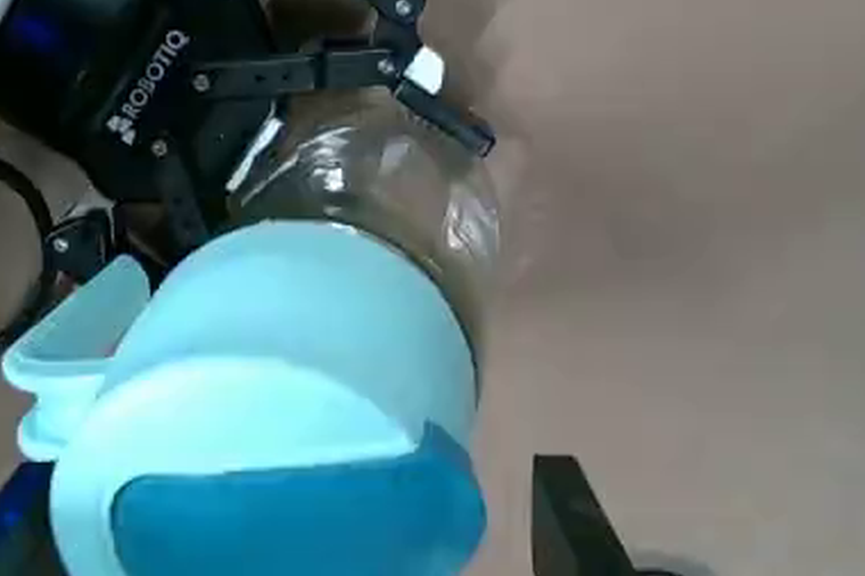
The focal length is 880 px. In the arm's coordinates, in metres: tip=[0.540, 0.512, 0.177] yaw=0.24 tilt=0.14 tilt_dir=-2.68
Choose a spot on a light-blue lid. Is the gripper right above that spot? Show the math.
Light-blue lid: pixel (272, 447)
Going straight down, the gripper lands at: (305, 474)
Offset right in the picture ≈ 0.002 m
Offset up in the picture ≈ 0.021 m
Picture right, in the arm's axes = (cos(yaw), sin(yaw)) = (cos(0.24), sin(0.24)) = (0.971, 0.238)
Picture up, in the arm's axes = (-sin(yaw), cos(yaw)) = (-0.238, 0.971)
Move = offset right * picture right + offset up * picture up = 0.002 * (0.971, 0.238) + 0.021 * (-0.238, 0.971) = (-0.003, 0.021) m
Goal = tip + move = (0.540, 0.512) + (-0.003, 0.021) = (0.537, 0.533) m
Distance to move = sqrt((-0.003)^2 + 0.021^2) = 0.021 m
Lined up (within 0.02 m)? 0.021 >= 0.02, so no
